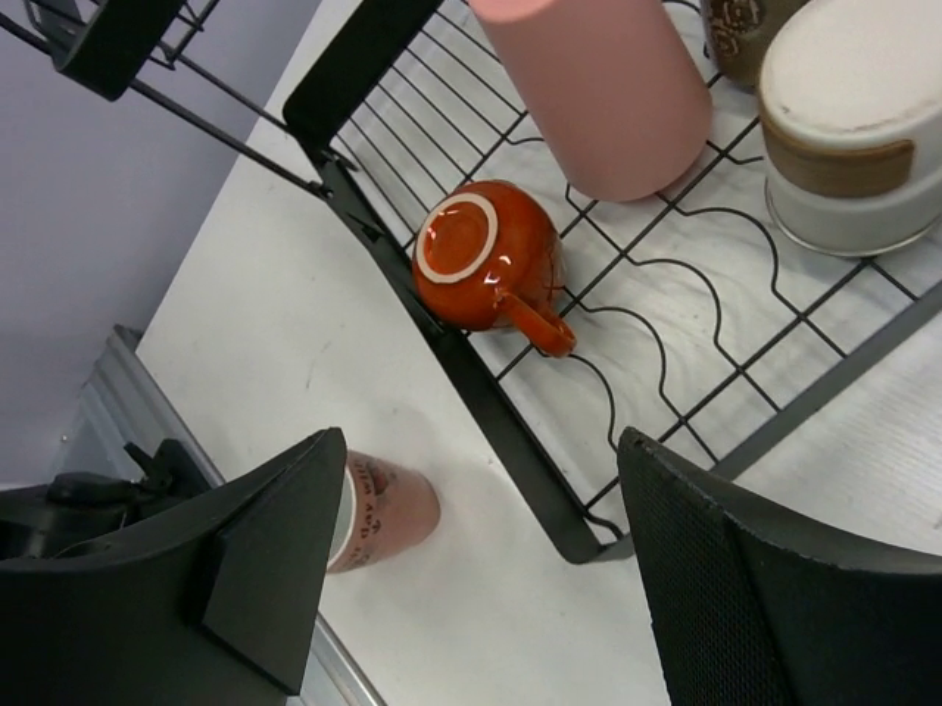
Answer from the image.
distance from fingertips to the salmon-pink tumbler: 17 cm
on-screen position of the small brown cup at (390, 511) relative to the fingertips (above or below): Below
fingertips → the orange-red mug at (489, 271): 15 cm
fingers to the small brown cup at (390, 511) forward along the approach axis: 6 cm
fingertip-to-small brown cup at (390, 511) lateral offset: Left by 5 cm
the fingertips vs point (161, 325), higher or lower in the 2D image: Lower
